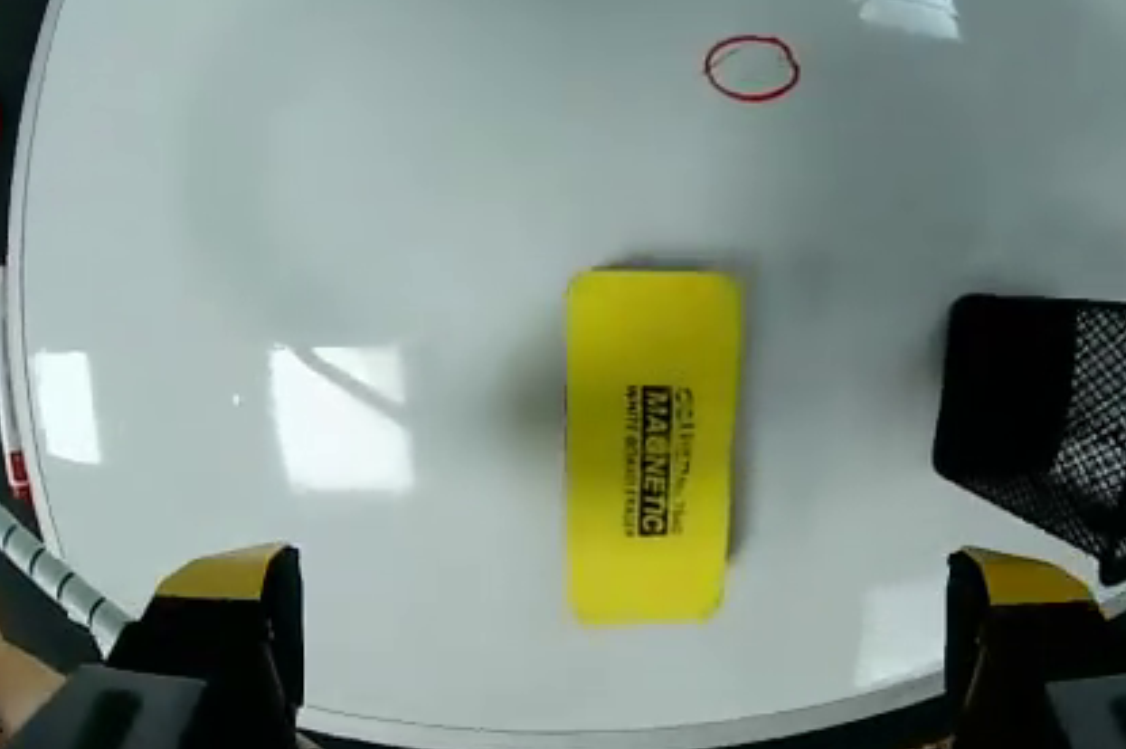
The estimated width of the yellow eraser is 0.047 metres.
